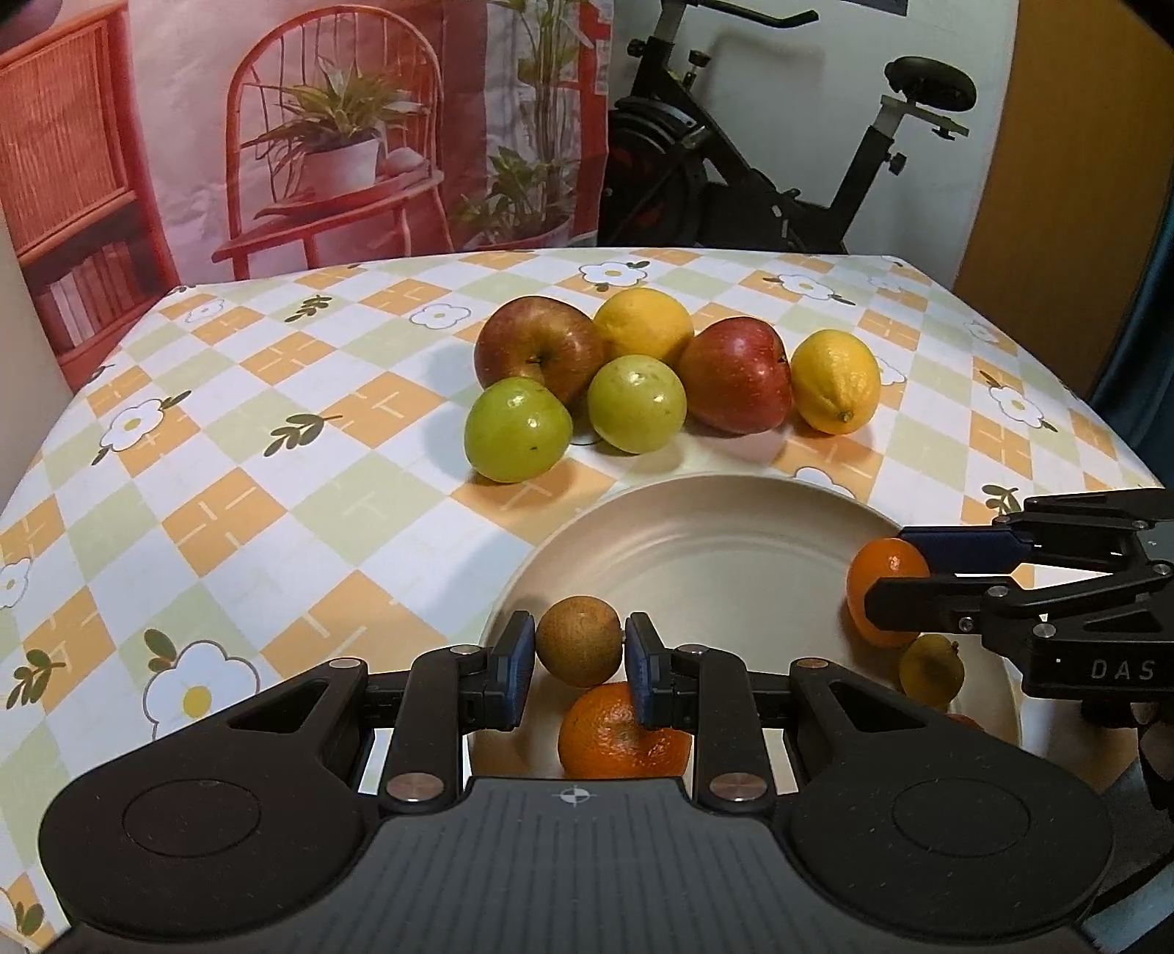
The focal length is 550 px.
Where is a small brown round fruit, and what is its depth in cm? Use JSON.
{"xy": [580, 623], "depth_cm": 15.2}
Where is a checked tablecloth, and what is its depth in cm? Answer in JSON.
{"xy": [294, 411], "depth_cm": 29.3}
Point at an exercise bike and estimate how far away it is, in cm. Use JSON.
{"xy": [715, 137], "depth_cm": 109.2}
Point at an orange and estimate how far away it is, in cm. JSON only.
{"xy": [623, 736], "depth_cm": 13.3}
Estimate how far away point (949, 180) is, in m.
0.975
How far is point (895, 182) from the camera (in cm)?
107.4
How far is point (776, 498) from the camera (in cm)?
22.3
